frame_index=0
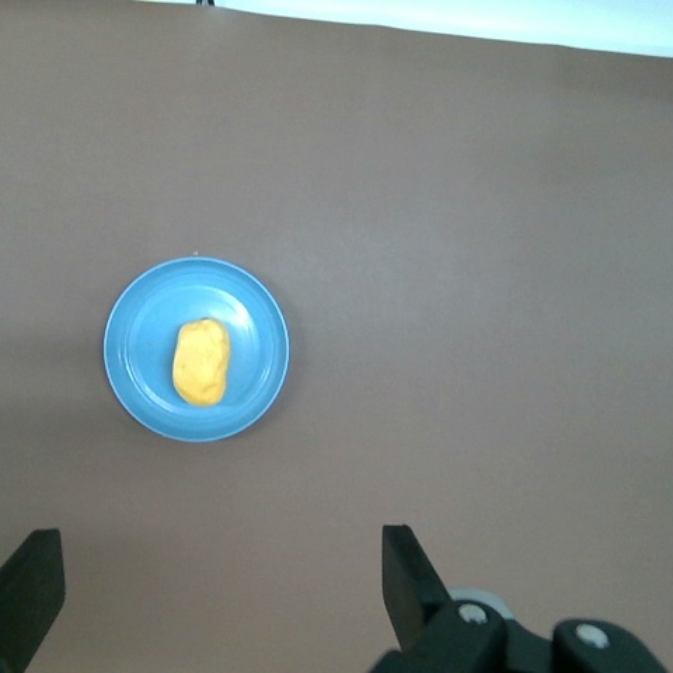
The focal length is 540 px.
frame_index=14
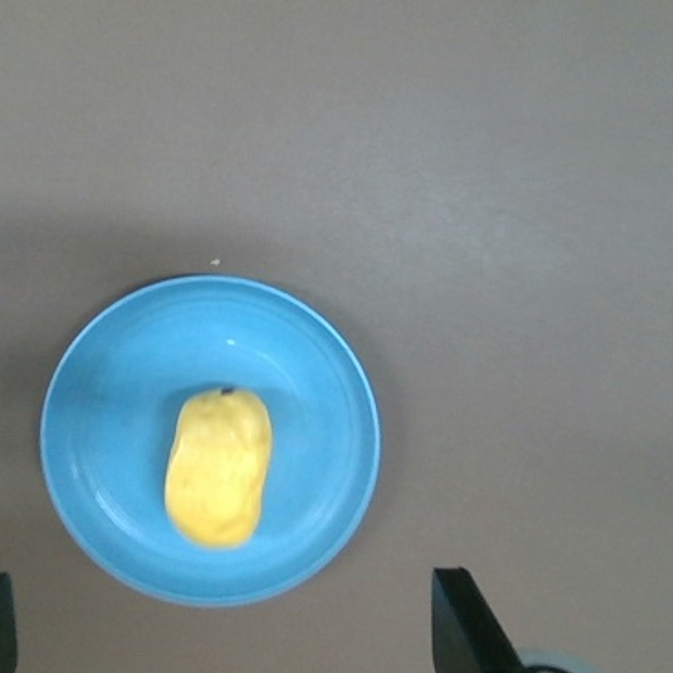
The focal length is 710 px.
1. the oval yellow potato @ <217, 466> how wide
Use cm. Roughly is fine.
Around 5 centimetres
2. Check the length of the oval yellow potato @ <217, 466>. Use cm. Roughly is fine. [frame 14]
Around 9 centimetres
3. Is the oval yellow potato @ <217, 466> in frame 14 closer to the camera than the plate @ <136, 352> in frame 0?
Yes
